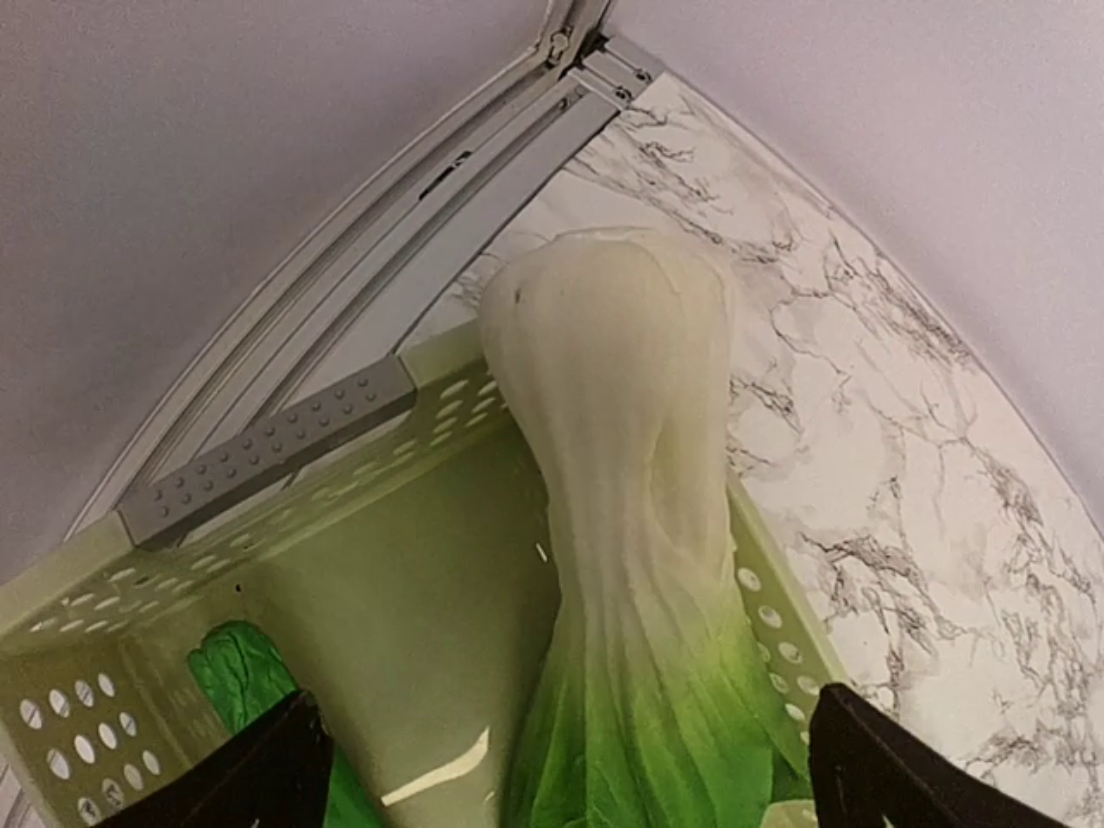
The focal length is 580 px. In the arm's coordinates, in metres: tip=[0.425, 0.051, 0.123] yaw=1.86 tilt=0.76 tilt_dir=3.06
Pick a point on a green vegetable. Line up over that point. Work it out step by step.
Green vegetable: pixel (652, 711)
Going straight down, the gripper lands at: (465, 651)
Gap right in the image ≈ 0.033 m
Gap up in the image ≈ -0.008 m
Image right, in the arm's axes = (cos(yaw), sin(yaw)) = (cos(1.86), sin(1.86)) = (-0.285, 0.958)
Image up, in the arm's axes = (-sin(yaw), cos(yaw)) = (-0.958, -0.285)
Move = gap right * image right + gap up * image up = 0.033 * (-0.285, 0.958) + (-0.008) * (-0.958, -0.285) = (-0.002, 0.034) m
Target = tip + move = (0.425, 0.051) + (-0.002, 0.034) = (0.423, 0.085) m
Distance to move = sqrt((-0.002)^2 + 0.034^2) = 0.034 m
Lined up before moving (within 0.02 m)? 0.034 >= 0.02, so no
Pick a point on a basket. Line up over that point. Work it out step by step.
Basket: pixel (397, 573)
Going straight down, the gripper lands at: (465, 651)
Gap right in the image ≈ -0.025 m
Gap up in the image ≈ 0.028 m
Image right, in the arm's axes = (cos(yaw), sin(yaw)) = (cos(1.86), sin(1.86)) = (-0.285, 0.958)
Image up, in the arm's axes = (-sin(yaw), cos(yaw)) = (-0.958, -0.285)
Move = gap right * image right + gap up * image up = -0.025 * (-0.285, 0.958) + 0.028 * (-0.958, -0.285) = (-0.020, -0.032) m
Target = tip + move = (0.425, 0.051) + (-0.020, -0.032) = (0.405, 0.019) m
Distance to move = sqrt((-0.020)^2 + (-0.032)^2) = 0.038 m
Lined up before moving (within 0.02 m)? 0.038 >= 0.02, so no
